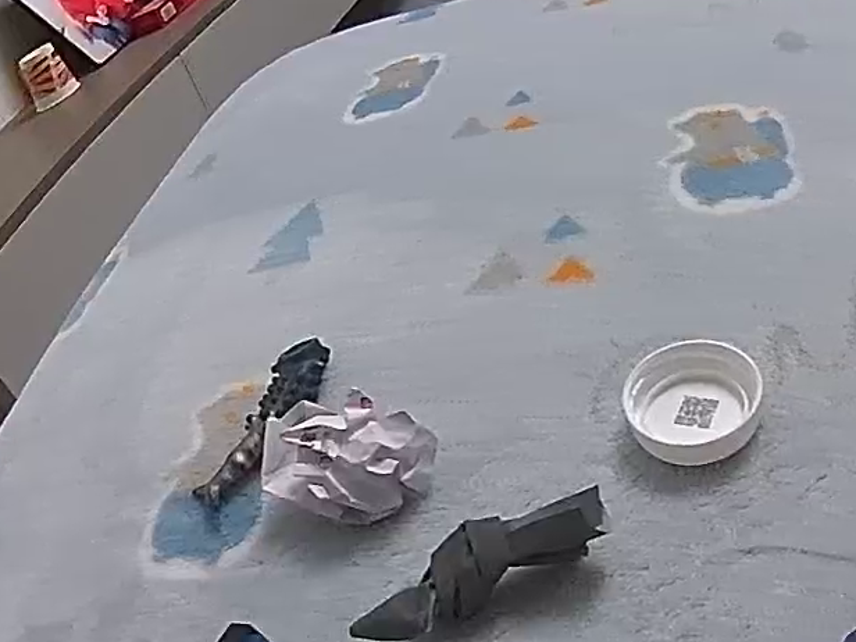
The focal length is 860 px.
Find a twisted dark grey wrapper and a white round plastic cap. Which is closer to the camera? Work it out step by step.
Twisted dark grey wrapper: pixel (484, 564), depth ≈ 21.5 cm
White round plastic cap: pixel (691, 403), depth ≈ 25.3 cm
Comparison: 21.5 < 25.3
Answer: twisted dark grey wrapper
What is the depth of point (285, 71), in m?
0.570
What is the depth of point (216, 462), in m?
0.291
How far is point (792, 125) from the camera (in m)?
0.350
